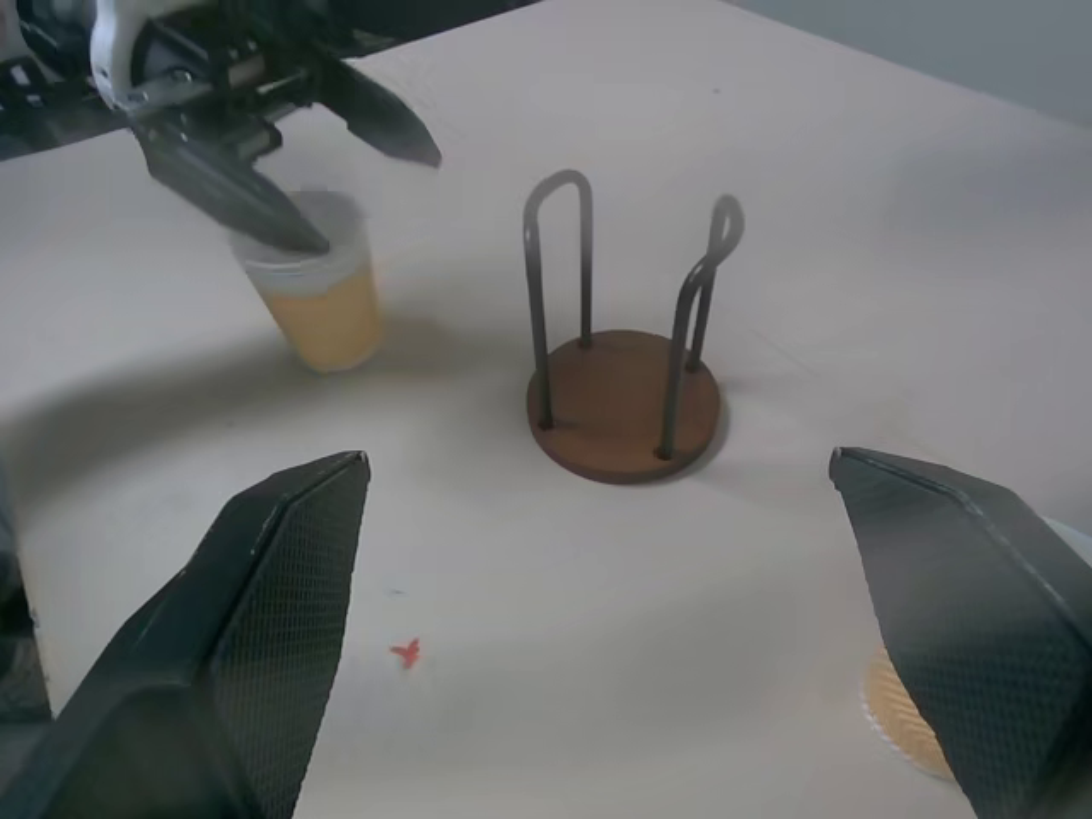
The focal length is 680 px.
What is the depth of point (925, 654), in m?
0.078
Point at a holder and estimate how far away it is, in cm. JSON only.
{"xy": [632, 417], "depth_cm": 34.7}
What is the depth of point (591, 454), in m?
0.334
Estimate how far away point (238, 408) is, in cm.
37.8
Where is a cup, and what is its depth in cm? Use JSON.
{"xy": [319, 299], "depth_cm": 34.8}
